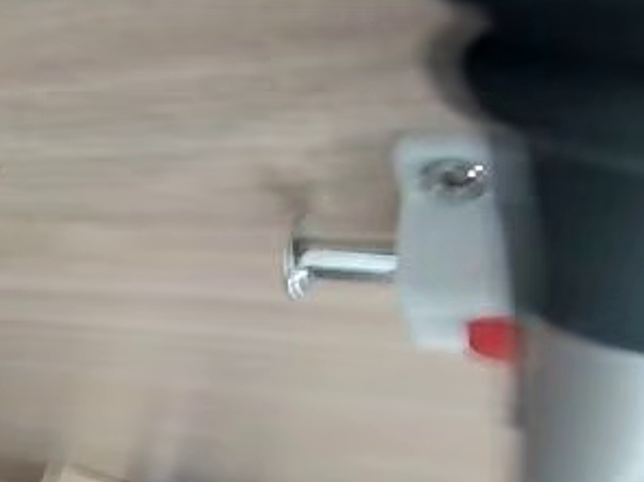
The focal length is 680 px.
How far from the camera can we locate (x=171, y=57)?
3.81 inches

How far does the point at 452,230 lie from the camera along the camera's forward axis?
3.80 inches

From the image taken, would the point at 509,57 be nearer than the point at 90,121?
Yes

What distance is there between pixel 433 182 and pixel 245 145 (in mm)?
31

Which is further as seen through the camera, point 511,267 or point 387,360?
point 387,360

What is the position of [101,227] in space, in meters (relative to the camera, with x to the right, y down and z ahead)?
(-0.047, -0.003, 0.142)

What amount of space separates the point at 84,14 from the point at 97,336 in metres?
0.14

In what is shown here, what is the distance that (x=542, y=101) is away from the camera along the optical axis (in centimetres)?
6.3

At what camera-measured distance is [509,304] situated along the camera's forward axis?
0.09m

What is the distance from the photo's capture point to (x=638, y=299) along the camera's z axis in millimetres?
67

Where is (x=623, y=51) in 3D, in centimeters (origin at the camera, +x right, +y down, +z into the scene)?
(2.4, -1.5, 5.6)

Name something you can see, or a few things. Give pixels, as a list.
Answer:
- latch [413,249]

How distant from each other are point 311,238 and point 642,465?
2.75 inches

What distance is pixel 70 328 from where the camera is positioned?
20.8 cm

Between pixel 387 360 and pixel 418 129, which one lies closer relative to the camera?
pixel 418 129

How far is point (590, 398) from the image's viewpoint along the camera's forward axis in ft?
0.25

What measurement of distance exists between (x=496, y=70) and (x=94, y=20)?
5.7 centimetres

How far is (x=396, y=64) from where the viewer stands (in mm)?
89
